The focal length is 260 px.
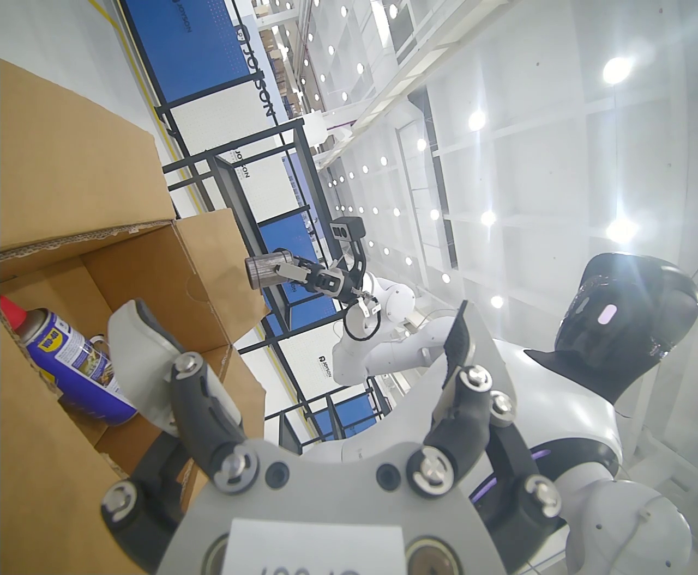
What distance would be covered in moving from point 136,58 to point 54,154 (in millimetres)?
3342

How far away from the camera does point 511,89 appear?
3734 mm

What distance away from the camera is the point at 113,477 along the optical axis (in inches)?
6.13

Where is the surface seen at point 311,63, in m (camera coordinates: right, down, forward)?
(-0.581, -5.936, 6.500)

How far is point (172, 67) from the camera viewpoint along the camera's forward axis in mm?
2324

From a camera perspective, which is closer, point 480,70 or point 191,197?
point 191,197

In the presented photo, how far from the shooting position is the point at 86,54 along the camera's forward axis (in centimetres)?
152.1

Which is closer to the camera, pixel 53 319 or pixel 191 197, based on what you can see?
pixel 53 319

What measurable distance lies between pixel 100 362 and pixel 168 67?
328.6cm

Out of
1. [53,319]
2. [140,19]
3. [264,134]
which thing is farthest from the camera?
[140,19]

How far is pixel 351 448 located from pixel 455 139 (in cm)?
590.6

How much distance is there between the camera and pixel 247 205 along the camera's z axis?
1.264 meters

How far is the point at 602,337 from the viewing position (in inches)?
16.56

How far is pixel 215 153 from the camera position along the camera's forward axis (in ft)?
2.924

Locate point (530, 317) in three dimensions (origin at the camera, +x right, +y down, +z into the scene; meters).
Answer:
(3.679, 0.474, 4.741)

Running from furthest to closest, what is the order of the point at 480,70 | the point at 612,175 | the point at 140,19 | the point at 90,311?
the point at 480,70 → the point at 612,175 → the point at 140,19 → the point at 90,311

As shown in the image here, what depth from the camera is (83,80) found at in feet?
4.696

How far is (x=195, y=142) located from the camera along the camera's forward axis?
2.583 metres

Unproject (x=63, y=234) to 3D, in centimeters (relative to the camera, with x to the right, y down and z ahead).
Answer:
(-19.4, -4.1, 17.5)

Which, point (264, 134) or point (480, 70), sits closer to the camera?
point (264, 134)

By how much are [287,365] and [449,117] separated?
208.11 inches

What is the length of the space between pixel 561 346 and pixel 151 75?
357.8cm

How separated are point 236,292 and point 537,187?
17.074 ft
